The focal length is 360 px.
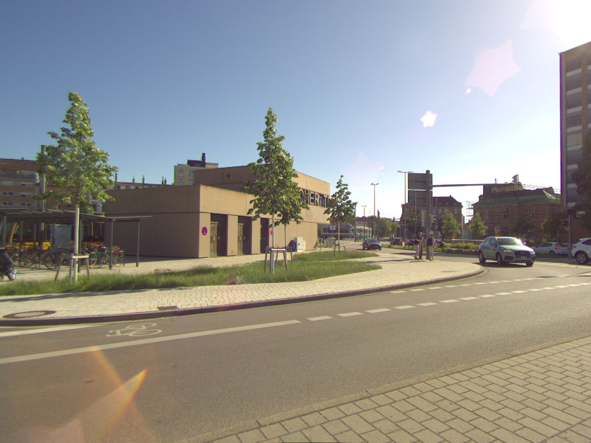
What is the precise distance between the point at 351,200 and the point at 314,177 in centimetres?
1345

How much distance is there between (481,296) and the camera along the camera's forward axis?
842 cm

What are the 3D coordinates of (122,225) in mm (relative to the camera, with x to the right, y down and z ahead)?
(-12348, 308, 26648)

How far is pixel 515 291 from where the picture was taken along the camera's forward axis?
9.08 meters

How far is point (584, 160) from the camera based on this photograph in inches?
1701

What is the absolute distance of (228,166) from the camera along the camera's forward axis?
111 ft

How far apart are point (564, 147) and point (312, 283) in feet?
269

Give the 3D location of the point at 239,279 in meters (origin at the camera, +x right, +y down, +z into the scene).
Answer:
(-1.76, 1.79, 11.74)

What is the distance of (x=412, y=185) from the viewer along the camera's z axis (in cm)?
2603

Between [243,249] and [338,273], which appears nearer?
[338,273]

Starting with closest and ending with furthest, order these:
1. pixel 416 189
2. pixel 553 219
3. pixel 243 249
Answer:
pixel 416 189 < pixel 243 249 < pixel 553 219

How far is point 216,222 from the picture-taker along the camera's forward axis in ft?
84.9

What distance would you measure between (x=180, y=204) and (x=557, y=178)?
77.1 metres

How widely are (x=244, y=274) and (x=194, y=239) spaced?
39.9 ft

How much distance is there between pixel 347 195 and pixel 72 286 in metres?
19.5

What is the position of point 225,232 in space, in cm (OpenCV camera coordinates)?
(-492, 71, 2603)

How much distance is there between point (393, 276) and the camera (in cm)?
1191

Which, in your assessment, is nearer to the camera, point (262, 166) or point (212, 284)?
point (212, 284)

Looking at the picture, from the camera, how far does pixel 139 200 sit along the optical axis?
26.0m

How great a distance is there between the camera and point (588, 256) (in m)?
21.1

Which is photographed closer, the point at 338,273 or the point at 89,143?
the point at 89,143

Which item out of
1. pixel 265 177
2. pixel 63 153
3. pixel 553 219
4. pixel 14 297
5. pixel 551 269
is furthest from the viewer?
pixel 553 219

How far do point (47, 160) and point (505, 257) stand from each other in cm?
2134
